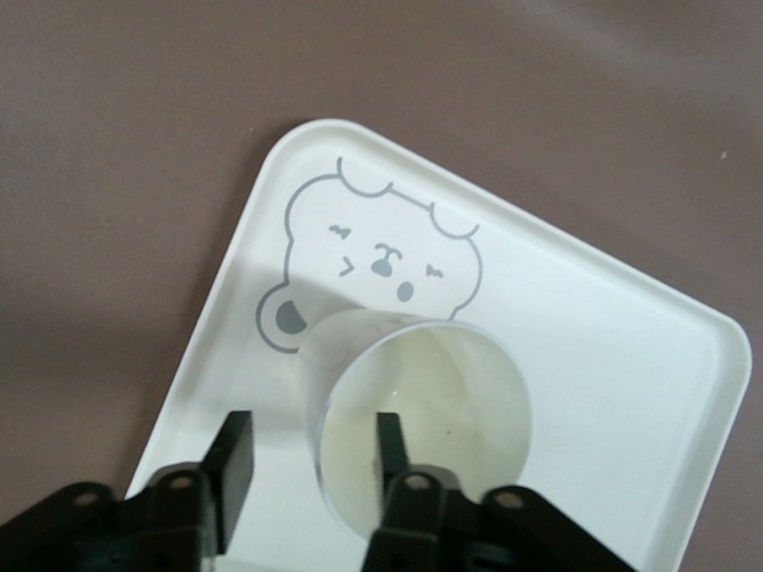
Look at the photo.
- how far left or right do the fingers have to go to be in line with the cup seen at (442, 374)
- My estimate is 52 millimetres to the right.
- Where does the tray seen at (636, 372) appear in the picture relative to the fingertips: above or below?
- In the picture, the tray seen at (636, 372) is above the fingertips.
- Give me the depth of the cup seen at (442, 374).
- It's 221 millimetres away.
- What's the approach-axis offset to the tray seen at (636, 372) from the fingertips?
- 123 millimetres or so.
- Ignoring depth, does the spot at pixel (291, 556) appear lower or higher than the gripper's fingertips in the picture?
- The spot at pixel (291, 556) is lower in the picture.
